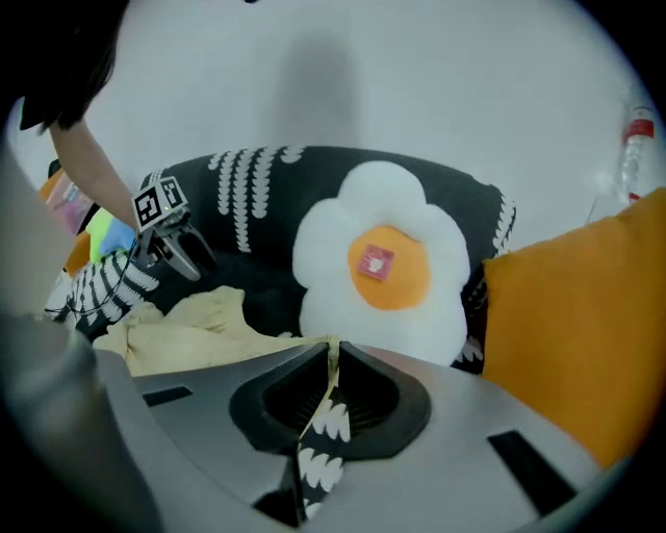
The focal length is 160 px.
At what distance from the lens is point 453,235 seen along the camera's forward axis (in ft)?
0.638

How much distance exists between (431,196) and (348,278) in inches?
8.06

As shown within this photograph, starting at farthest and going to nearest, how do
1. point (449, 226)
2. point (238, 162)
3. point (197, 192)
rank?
point (197, 192), point (238, 162), point (449, 226)

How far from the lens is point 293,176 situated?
288mm

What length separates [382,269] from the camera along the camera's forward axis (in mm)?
209

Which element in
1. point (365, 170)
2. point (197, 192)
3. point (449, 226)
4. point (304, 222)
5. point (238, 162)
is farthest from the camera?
point (197, 192)

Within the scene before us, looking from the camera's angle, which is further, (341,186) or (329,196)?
(329,196)

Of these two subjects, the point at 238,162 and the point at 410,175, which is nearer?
the point at 410,175

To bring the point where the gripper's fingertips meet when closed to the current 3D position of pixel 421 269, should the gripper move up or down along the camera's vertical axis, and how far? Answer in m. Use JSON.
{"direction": "up", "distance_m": 0.047}

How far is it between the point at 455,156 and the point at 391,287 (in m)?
0.299

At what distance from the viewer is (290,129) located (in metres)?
0.291

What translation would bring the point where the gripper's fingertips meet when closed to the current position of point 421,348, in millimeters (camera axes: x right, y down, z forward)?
(120, 54, 66)

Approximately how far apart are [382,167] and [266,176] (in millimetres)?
241

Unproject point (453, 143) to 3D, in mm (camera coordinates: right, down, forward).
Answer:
(235, -240, 217)

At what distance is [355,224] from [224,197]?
365 millimetres

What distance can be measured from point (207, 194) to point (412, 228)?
0.530 metres

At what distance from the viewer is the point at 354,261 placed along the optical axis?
0.743 feet

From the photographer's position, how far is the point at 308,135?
0.292 m

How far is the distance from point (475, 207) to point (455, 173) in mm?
75

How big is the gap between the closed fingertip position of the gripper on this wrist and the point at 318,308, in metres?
0.124

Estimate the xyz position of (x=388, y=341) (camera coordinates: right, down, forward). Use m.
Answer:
(0.071, 0.099, 0.185)

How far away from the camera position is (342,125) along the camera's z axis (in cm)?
26.3

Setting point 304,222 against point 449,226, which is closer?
point 449,226

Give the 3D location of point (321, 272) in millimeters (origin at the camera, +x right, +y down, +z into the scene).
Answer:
(-20, 11, 242)

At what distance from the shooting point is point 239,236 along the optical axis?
0.385 metres

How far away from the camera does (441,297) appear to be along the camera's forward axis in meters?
0.192

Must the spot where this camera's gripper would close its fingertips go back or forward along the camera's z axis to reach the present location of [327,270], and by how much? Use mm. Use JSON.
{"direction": "forward", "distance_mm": 131}
